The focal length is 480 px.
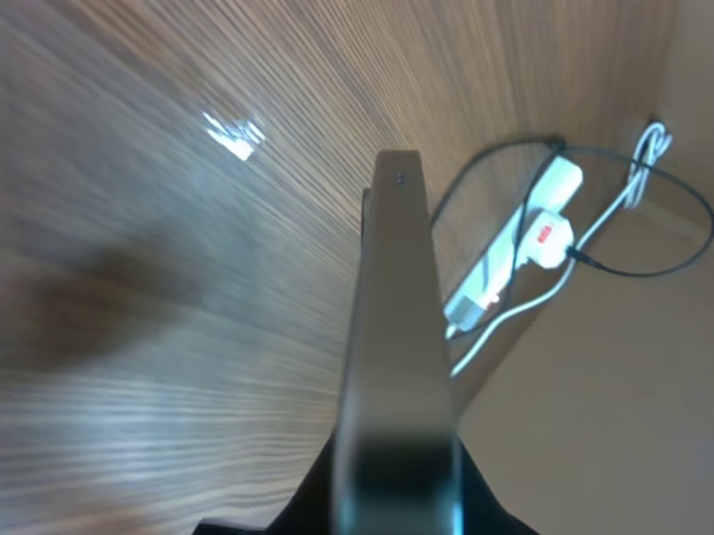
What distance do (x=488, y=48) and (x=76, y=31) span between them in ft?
0.751

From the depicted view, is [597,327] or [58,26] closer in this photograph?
[58,26]

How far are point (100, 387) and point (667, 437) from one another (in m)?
0.802

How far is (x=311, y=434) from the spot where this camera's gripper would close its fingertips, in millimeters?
369

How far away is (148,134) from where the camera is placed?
0.595 feet

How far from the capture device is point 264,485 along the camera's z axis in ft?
1.419

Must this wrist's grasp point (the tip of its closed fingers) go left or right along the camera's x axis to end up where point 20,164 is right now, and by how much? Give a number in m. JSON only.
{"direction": "left", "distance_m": 0.112}

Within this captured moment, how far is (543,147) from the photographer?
43.8cm

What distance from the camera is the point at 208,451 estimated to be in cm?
33.4

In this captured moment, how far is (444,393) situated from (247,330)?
237mm

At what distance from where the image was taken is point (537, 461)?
0.789m

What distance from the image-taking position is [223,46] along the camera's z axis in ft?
0.594

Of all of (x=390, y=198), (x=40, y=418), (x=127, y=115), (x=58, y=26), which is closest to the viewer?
(x=390, y=198)

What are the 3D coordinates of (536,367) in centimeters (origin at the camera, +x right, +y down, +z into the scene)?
(31.9, 17.8, 83.3)

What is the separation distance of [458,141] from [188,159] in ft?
0.643

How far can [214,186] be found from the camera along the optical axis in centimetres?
21.4

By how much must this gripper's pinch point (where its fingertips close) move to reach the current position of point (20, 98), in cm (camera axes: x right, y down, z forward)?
(-10.6, -8.4, 5.4)

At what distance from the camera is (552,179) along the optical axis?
0.471 meters

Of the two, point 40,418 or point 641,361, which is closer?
point 40,418

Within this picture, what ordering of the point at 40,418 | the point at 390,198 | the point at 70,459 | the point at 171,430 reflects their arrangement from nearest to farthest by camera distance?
the point at 390,198, the point at 40,418, the point at 70,459, the point at 171,430

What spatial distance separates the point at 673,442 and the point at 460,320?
0.498 meters

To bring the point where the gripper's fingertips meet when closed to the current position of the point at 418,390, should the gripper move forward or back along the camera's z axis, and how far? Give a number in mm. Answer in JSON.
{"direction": "back", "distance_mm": 30}

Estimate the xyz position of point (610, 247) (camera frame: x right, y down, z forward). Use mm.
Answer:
(453, -36, 825)

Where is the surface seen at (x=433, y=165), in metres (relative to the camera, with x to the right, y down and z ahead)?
(0.053, -0.069, 0.325)

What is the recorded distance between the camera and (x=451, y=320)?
19.34 inches

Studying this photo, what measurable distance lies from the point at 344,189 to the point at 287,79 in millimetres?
79

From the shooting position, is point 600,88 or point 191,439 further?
point 600,88
